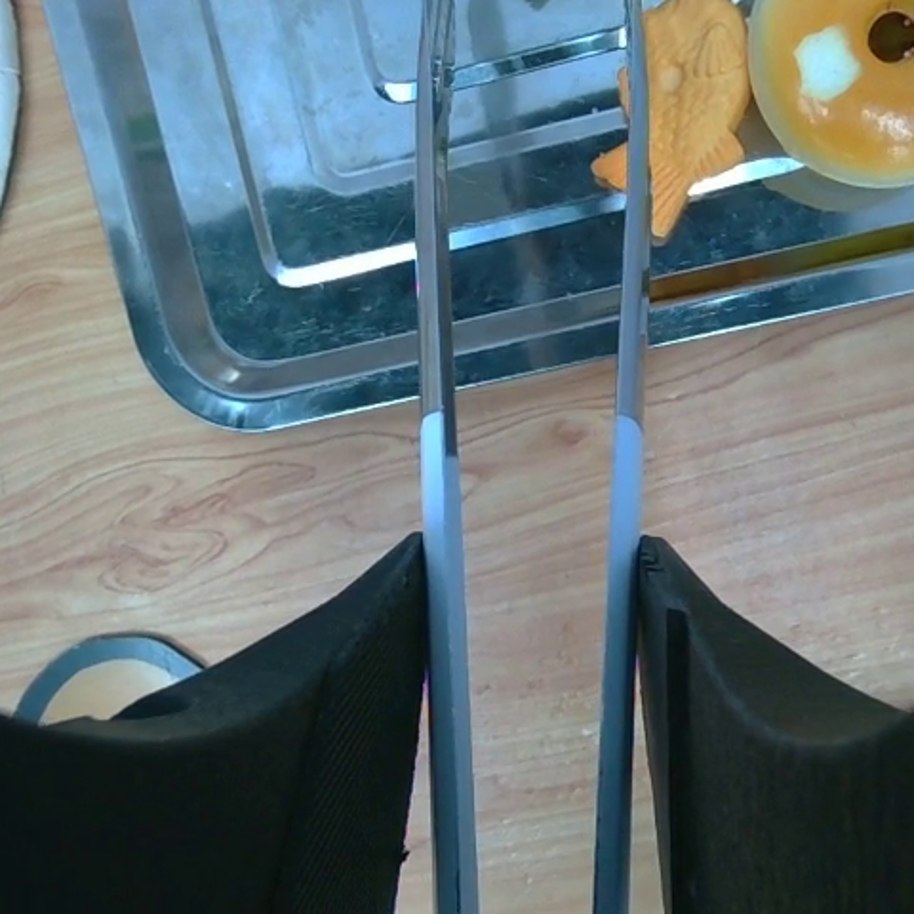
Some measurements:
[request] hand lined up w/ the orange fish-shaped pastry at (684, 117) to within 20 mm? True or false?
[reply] False.
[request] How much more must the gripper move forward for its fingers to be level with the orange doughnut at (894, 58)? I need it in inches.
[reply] 4.8 in along the approach axis.
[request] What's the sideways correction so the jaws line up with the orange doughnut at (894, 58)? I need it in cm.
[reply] That's 8.5 cm right.
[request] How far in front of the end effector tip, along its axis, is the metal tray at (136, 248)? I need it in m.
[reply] The metal tray at (136, 248): 0.122 m.
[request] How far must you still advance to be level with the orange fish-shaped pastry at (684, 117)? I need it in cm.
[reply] Looks like 12.5 cm.
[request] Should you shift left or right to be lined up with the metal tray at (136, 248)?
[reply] The answer is left.
